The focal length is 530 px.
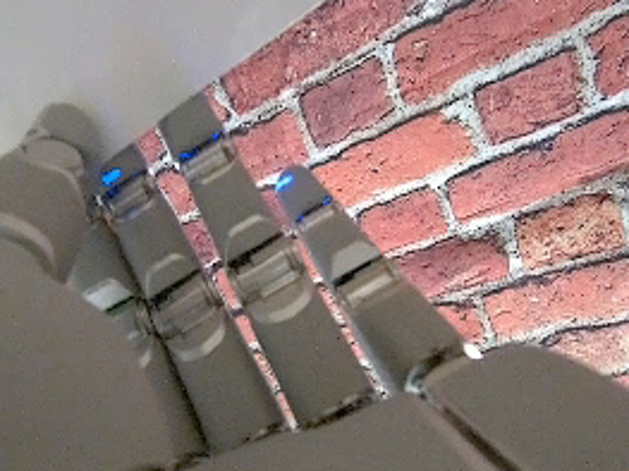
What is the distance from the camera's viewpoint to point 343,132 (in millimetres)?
568

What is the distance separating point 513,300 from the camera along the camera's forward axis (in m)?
0.630

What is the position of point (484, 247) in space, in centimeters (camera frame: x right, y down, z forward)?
(17.3, 1.6, 61.2)

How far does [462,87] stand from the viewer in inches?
21.51

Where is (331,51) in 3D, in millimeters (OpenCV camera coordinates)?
(9, -155, 530)

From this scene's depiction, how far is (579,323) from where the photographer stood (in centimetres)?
62.7

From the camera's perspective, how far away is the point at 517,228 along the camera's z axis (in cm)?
59.9

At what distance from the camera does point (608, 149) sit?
56.4 centimetres

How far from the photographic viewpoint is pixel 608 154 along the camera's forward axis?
566 millimetres

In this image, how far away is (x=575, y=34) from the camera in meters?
0.526

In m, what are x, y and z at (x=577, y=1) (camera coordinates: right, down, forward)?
(0.210, -0.174, 0.517)

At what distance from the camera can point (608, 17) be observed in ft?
1.709
